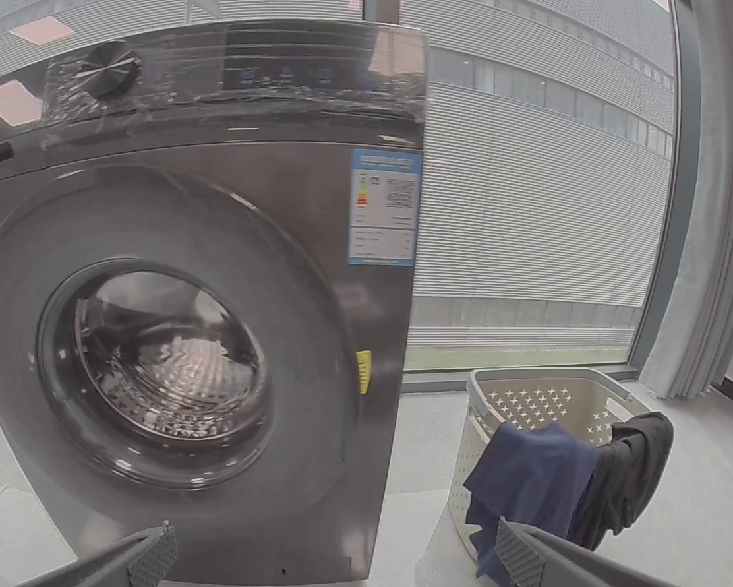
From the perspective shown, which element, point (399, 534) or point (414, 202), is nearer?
point (414, 202)

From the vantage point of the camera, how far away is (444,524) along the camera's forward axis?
669 millimetres

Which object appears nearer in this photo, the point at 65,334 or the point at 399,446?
the point at 65,334

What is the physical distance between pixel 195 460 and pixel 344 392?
0.240 m

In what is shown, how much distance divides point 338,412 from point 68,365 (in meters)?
0.353

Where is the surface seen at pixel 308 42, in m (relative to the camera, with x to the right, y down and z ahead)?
(-0.046, -0.229, 0.279)

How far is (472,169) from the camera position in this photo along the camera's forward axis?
1160 mm

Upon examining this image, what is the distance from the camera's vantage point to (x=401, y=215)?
0.338m

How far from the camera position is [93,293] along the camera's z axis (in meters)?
0.315

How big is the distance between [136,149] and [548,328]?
1536 mm

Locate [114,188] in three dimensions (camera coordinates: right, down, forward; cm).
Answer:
(-23.5, -11.1, 27.6)

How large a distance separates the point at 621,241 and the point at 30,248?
187.5cm

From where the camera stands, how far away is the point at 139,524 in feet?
1.259

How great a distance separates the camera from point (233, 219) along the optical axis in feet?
1.000

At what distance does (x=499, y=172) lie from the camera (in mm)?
1181

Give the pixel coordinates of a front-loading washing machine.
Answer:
(171,341)

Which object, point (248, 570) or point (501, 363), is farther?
point (501, 363)

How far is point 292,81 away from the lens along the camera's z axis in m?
0.281
